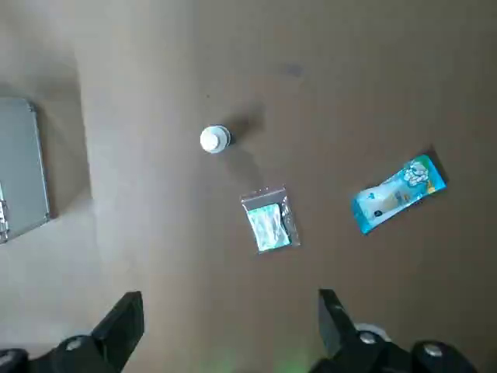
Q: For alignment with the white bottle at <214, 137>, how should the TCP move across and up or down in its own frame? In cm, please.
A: Move the gripper 4.8 cm to the left and 9.6 cm up.
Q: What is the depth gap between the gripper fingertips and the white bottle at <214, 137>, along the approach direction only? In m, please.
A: Something like 0.339 m.
